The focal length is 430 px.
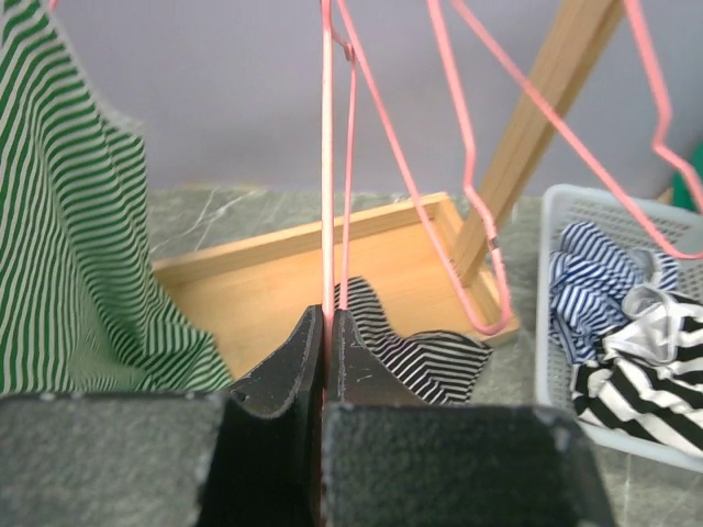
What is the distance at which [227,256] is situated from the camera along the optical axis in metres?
0.593

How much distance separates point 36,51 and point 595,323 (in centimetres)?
62.6

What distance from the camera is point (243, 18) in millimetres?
493

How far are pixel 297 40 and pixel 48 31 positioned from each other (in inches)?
11.24

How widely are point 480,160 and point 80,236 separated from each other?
1.824 feet

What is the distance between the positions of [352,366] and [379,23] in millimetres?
511

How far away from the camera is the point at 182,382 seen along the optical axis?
1.637 ft

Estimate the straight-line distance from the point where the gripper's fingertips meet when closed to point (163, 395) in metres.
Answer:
0.115

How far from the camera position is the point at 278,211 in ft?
2.273

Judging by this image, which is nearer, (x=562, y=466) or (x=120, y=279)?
(x=562, y=466)

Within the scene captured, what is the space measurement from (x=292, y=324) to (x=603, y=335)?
1.312 ft

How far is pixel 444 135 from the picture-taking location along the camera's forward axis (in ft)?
2.088

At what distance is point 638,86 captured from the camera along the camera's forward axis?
567 mm

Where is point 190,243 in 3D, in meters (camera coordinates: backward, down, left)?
(-0.653, -0.035, 0.243)

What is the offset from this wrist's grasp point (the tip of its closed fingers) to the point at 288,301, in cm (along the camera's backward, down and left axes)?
(-45.6, 3.2, 8.1)

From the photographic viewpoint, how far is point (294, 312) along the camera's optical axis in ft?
1.957

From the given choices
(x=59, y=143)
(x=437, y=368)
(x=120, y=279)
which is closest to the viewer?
(x=59, y=143)

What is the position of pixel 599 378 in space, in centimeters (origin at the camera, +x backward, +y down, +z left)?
(-48.8, 12.8, -28.6)

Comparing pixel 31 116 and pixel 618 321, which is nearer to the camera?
pixel 31 116

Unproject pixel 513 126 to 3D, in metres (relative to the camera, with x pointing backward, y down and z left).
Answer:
(-0.417, -0.136, -0.159)

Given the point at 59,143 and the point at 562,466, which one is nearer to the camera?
the point at 562,466

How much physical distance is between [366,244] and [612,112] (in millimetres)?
397

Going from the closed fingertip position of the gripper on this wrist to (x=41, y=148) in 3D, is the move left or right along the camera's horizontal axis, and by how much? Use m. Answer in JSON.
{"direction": "left", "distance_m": 0.214}

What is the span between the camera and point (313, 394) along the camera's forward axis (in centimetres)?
8.4

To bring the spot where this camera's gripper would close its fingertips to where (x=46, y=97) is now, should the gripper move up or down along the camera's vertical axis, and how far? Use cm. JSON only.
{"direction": "up", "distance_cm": 13.9}

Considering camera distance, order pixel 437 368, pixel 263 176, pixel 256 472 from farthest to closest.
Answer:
pixel 263 176, pixel 437 368, pixel 256 472

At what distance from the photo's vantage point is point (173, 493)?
30mm
